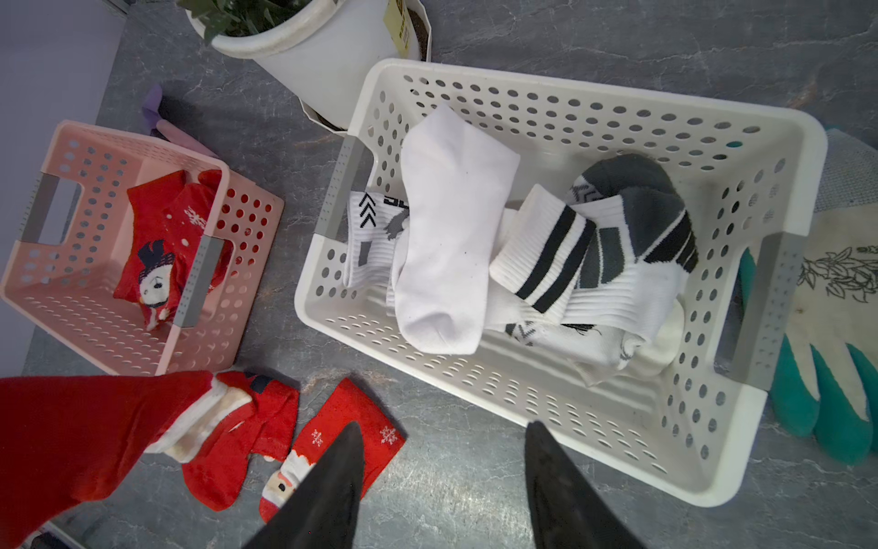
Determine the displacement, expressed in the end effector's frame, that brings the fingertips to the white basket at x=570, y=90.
3.3 in right, then 3.7 in up, then 6.8 in forward.
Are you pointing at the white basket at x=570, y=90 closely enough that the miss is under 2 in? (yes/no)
No.
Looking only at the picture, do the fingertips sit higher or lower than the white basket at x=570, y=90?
Lower.
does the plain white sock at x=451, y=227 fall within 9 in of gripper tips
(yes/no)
Yes.
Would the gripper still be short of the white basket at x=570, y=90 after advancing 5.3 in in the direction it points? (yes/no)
Yes.
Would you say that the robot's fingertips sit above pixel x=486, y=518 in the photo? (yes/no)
Yes.
